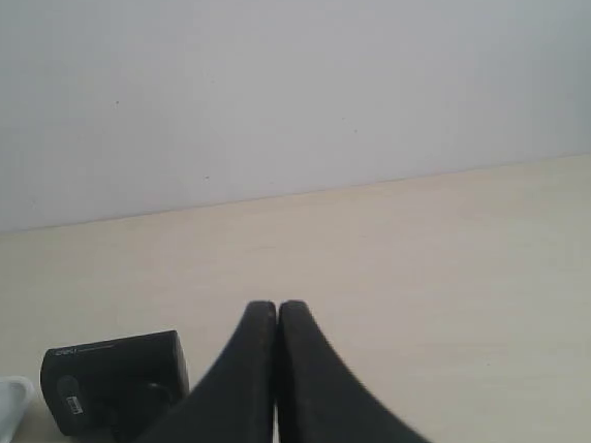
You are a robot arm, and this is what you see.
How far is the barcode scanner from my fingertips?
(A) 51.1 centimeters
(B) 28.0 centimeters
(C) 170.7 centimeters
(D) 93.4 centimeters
(B)
